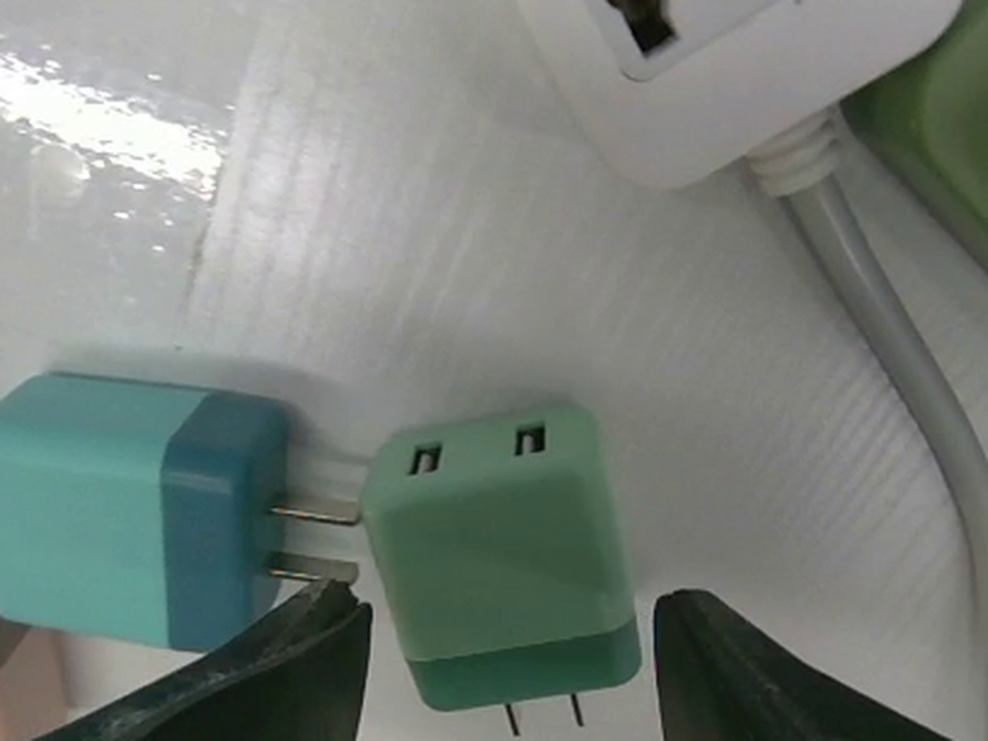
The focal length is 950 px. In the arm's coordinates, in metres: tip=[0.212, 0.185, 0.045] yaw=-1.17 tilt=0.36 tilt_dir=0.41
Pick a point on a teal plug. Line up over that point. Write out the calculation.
Teal plug: pixel (490, 514)
Spot straight below the gripper: (508, 583)
Offset right in the image ≈ -0.003 m
Offset up in the image ≈ 0.012 m
Image right, in the arm's axes = (cos(yaw), sin(yaw)) = (cos(-1.17), sin(-1.17)) = (0.390, -0.921)
Image up, in the arm's axes = (-sin(yaw), cos(yaw)) = (0.921, 0.390)
Move = offset right × image right + offset up × image up = -0.003 × (0.390, -0.921) + 0.012 × (0.921, 0.390) = (0.010, 0.007) m
New position = tip + move = (0.212, 0.185) + (0.010, 0.007) = (0.222, 0.192) m
Distance to move = √(0.010² + 0.007²) = 0.012 m
Lined up already (within 0.02 m)? 0.012 < 0.02, so yes
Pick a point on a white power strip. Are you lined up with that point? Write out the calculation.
White power strip: pixel (693, 30)
Spot straight below the gripper: (508, 583)
Offset right in the image ≈ 0.022 m
Offset up in the image ≈ 0.082 m
Image right, in the arm's axes = (cos(yaw), sin(yaw)) = (cos(-1.17), sin(-1.17)) = (0.390, -0.921)
Image up, in the arm's axes = (-sin(yaw), cos(yaw)) = (0.921, 0.390)
Move = offset right × image right + offset up × image up = 0.022 × (0.390, -0.921) + 0.082 × (0.921, 0.390) = (0.084, 0.012) m
New position = tip + move = (0.212, 0.185) + (0.084, 0.012) = (0.296, 0.197) m
Distance to move = √(0.084² + 0.012²) = 0.085 m
Lined up (within 0.02 m)? 0.085 ≥ 0.02, so no
